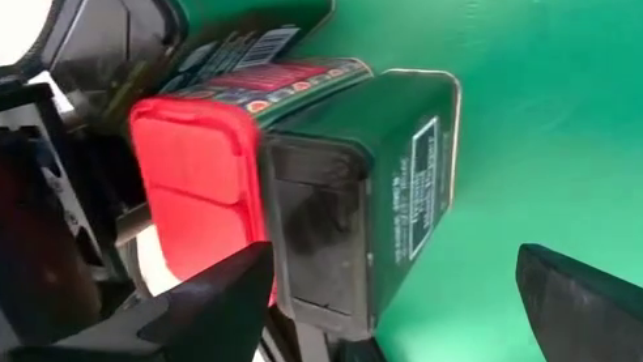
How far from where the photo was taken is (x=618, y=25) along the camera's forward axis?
126 millimetres

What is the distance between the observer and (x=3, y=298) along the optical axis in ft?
0.343

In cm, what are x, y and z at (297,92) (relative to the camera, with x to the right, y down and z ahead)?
(-0.8, -2.9, 13.8)

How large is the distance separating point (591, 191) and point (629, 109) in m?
0.033

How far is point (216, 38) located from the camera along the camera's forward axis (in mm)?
126

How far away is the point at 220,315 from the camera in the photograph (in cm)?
8.2

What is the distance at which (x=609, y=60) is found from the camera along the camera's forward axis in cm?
13.2

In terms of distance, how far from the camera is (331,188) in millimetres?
114

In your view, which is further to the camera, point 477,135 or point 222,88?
point 477,135

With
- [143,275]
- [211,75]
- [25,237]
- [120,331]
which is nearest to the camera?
[120,331]

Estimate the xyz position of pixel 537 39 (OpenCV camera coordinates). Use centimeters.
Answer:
(7.3, -4.8, 14.0)

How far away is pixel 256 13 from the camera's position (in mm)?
133

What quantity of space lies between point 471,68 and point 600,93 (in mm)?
44

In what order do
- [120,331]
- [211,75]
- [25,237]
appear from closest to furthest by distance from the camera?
[120,331] → [25,237] → [211,75]

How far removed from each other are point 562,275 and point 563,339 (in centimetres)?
1.3

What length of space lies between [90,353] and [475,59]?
14.7 centimetres

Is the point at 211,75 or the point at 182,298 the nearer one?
the point at 182,298

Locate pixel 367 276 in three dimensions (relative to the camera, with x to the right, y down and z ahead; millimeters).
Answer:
(13, 27, 120)

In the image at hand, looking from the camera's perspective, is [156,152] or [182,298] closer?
[182,298]

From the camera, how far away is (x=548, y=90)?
0.145 m

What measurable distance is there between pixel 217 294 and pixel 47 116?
9.6 cm

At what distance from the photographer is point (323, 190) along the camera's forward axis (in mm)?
115

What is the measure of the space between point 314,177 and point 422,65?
0.077 m
